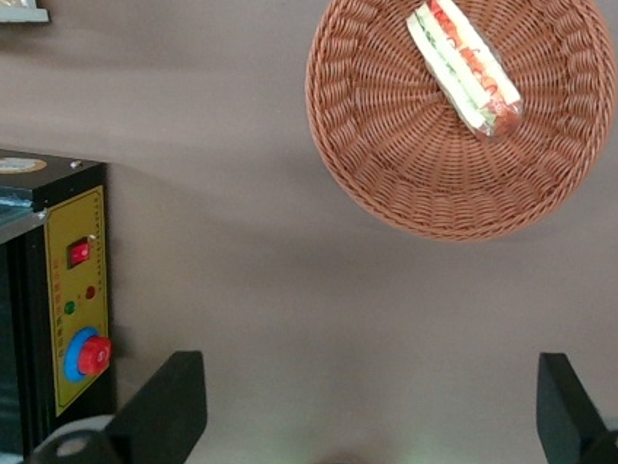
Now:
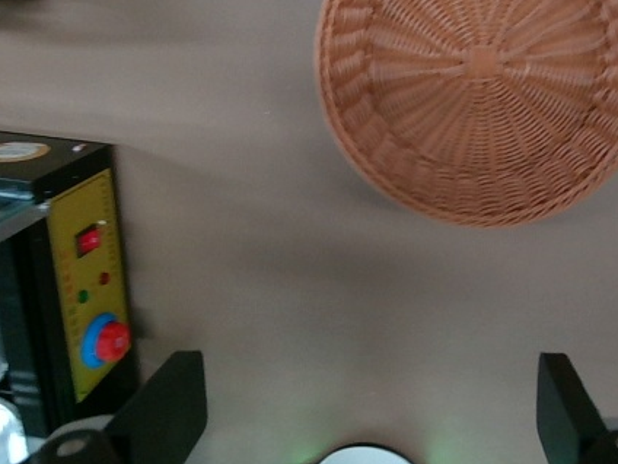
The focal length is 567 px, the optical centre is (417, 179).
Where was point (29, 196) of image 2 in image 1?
[28, 203]
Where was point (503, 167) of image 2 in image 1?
[476, 186]
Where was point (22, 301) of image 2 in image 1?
[11, 308]
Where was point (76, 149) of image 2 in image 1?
[72, 165]
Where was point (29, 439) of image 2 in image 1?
[4, 456]
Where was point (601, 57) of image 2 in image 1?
[562, 87]
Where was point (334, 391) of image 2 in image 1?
[311, 410]
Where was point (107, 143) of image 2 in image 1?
[101, 162]
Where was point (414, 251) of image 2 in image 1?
[392, 268]
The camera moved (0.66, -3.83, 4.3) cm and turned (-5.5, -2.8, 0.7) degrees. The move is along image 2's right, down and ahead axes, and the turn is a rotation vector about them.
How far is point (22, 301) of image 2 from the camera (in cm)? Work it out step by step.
Same point in image 1: (11, 308)
Lens distortion: small
Without the rotation = (11, 308) rotated by (5.5, 2.8, -0.7) degrees = (59, 253)
Shift in y = 253 - 301 = -48 px
Pixels from centre = 253 - 179 = 74 px
Depth = (focal length × move down - pixels from centre × move ahead) / shift = (567 × (-3.83) - 74 × 4.3) / (-48) = (-2171.61 - 318.2) / (-48) = -2489.81 / (-48) = 51.9 cm
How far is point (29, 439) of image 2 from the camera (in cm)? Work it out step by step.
Same point in image 1: (4, 456)
Lens distortion: small
Without the rotation = (4, 456) rotated by (5.5, 2.8, -0.7) degrees = (63, 388)
Shift in y = 388 - 439 = -51 px
Pixels from centre = 388 - 179 = 209 px
Depth = (focal length × move down - pixels from centre × move ahead) / shift = (567 × (-3.83) - 209 × 4.3) / (-51) = (-2171.61 - 898.7) / (-51) = -3070.31 / (-51) = 60.2 cm
